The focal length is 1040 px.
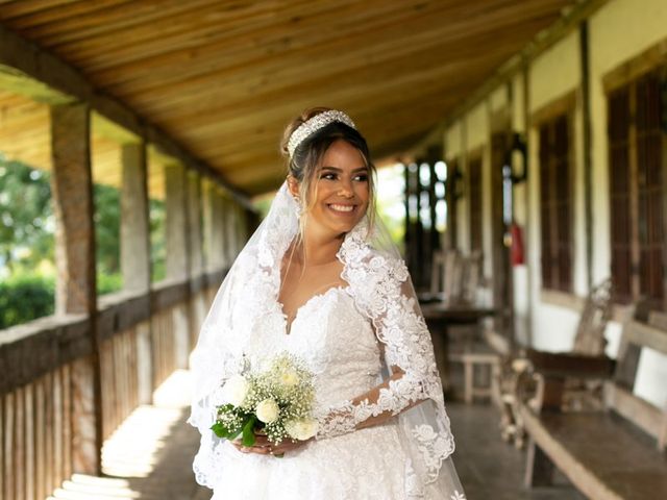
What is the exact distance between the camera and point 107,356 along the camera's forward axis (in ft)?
22.2

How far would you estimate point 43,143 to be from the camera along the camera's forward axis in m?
7.38

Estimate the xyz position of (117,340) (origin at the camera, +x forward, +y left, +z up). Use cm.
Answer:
(705, 146, -61)

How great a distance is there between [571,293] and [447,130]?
7579 millimetres

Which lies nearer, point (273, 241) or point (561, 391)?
point (273, 241)

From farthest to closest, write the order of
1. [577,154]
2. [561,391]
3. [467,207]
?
[467,207] > [577,154] > [561,391]

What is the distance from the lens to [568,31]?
8227 millimetres

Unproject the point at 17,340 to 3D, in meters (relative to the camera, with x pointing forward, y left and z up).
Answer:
(4.34, 1.31, -0.37)

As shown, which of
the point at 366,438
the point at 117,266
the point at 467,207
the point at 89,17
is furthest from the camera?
the point at 117,266

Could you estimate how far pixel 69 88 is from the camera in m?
4.97

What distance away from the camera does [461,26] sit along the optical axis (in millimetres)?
7113

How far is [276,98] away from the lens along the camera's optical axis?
762cm

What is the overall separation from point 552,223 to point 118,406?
4.18 metres

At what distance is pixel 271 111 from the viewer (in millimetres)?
8266

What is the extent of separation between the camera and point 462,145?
14.1 meters

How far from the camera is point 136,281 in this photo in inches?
301

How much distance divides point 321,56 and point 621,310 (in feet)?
8.43

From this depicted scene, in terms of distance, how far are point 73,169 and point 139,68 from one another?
63cm

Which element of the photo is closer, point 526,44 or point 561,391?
point 561,391

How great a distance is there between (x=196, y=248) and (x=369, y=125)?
253cm

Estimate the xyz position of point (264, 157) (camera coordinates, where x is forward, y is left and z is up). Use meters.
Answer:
(12.46, 0.83, 1.10)

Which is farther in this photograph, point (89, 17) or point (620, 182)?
point (620, 182)

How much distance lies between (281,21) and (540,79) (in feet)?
15.7
